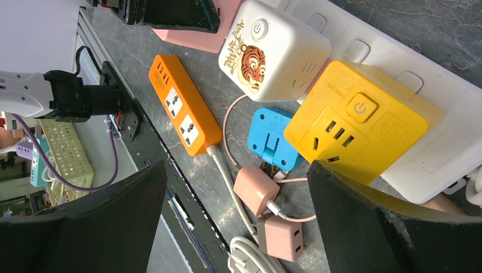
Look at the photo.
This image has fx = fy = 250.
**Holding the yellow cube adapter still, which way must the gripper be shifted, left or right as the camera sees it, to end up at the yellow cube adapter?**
right

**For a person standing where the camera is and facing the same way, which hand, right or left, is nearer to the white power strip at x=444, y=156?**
right

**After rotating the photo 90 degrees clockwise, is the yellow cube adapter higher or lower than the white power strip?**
higher

